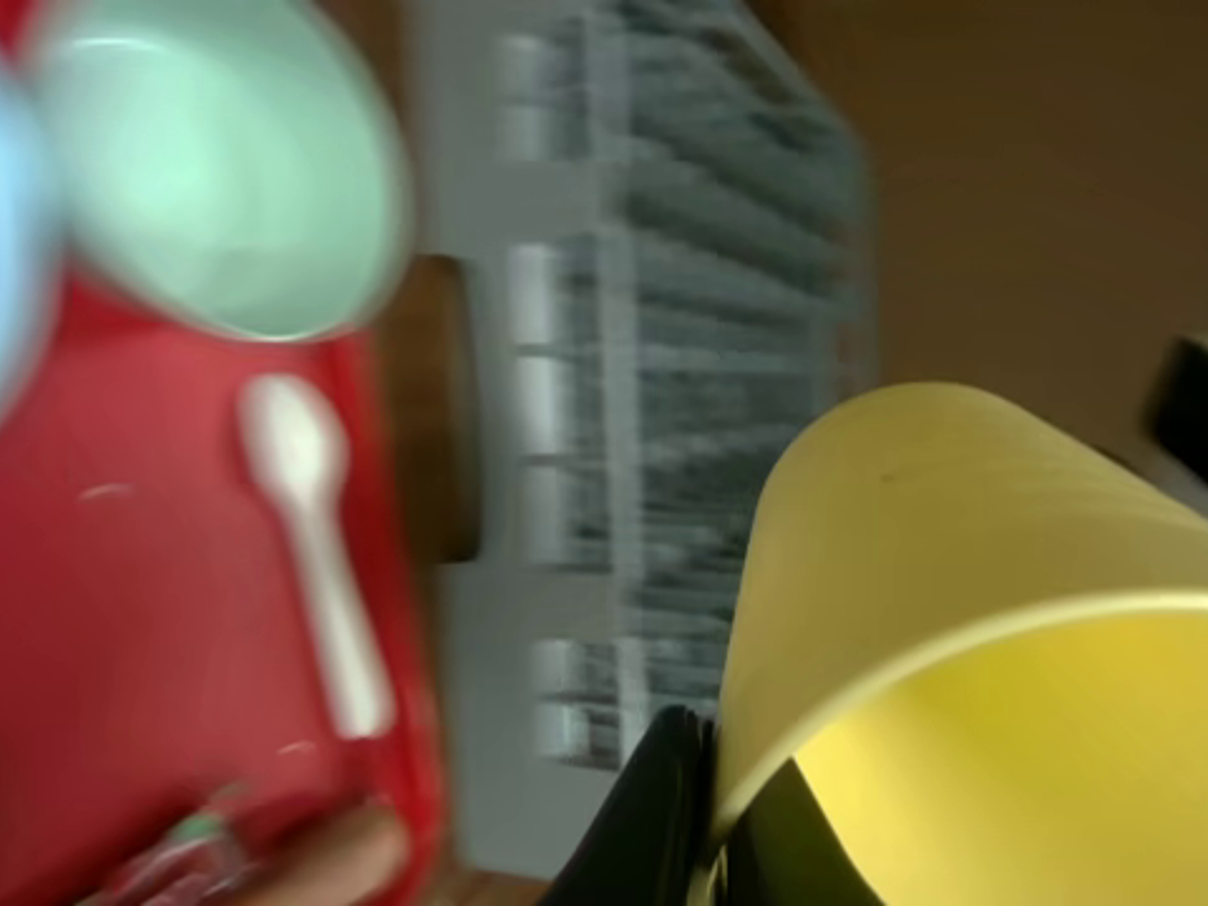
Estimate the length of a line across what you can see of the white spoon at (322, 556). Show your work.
Actual size ≈ 15.7 cm
Edges: (277, 375), (367, 736)
Apparent size = √((367 - 277)² + (736 - 375)²) = 372 px
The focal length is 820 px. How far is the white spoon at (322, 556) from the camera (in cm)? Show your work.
Depth = focal length · actual size / apparent size = 820 · 15.7 / 372 = 34.6 cm
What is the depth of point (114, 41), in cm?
25.5
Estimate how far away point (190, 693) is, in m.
0.284
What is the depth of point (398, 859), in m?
0.329
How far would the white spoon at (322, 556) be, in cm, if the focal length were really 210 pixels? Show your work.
Depth = focal length · actual size / apparent size = 210 · 15.7 / 372 = 8.9 cm
